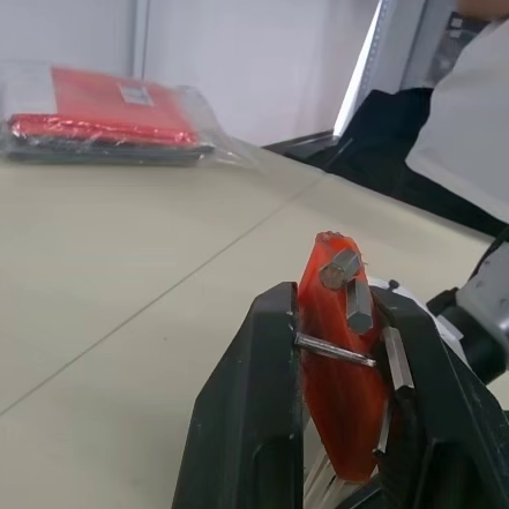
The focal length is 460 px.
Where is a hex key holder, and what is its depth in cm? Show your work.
Position in the image: (336, 364)
Edge pixels: (332, 232), (352, 481)
Span in pixels = √((352 - 332)² + (481 - 232)²) = 250 px
Physical span ≈ 4.5 cm
Depth = focal length × physical span / span in pixels = 460 × 4.5 / 250 = 8.3 cm
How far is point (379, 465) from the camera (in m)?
0.073
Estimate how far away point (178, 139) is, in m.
0.575
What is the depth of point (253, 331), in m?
0.073
